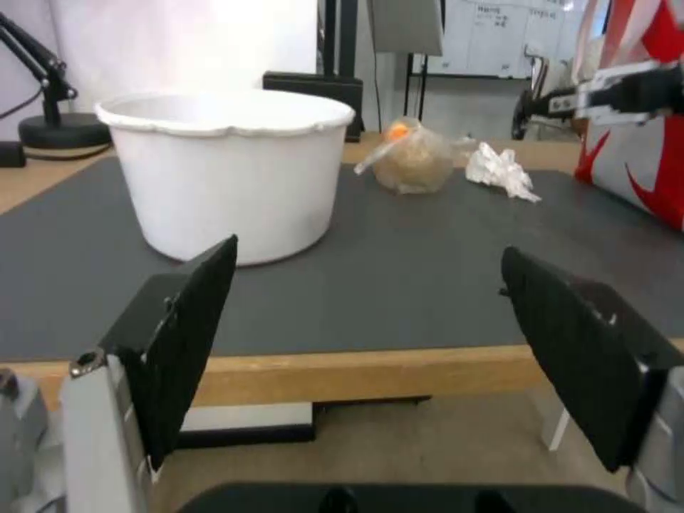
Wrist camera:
In this image, the depth of the bowl at (224, 167) is roughly 246 millimeters.
The range from the camera to the point at (29, 364) is 197 millimeters.
The z-distance from the camera to the point at (236, 104) is 428 millimeters.
When the point at (175, 157) and the point at (435, 46) are compared by camera distance, the farther is the point at (435, 46).
